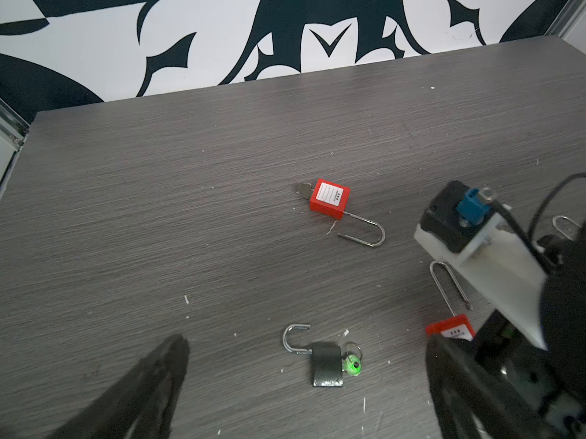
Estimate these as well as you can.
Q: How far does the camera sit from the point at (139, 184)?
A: 0.368 metres
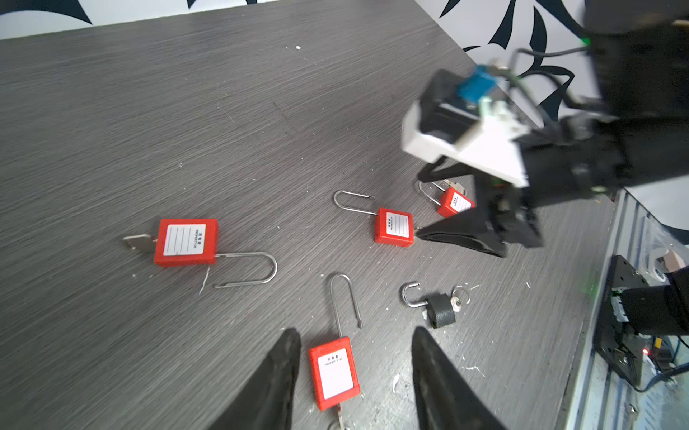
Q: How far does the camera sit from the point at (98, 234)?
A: 0.220 metres
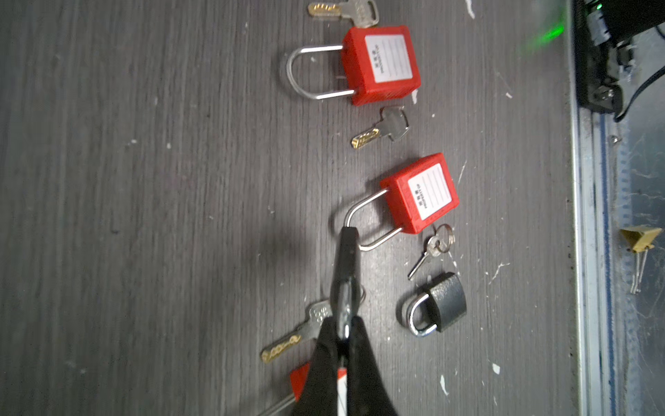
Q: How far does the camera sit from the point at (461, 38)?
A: 0.204 metres
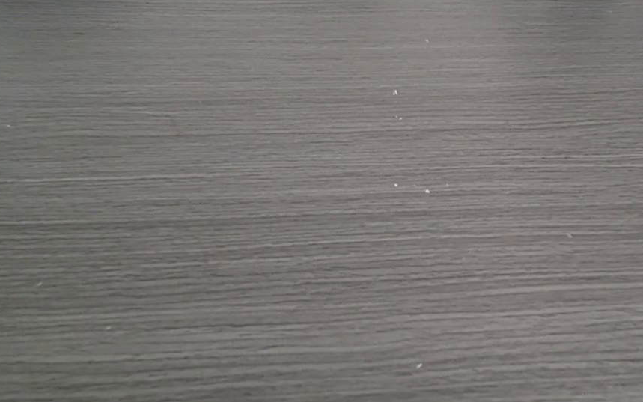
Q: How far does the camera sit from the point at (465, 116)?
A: 0.272 metres
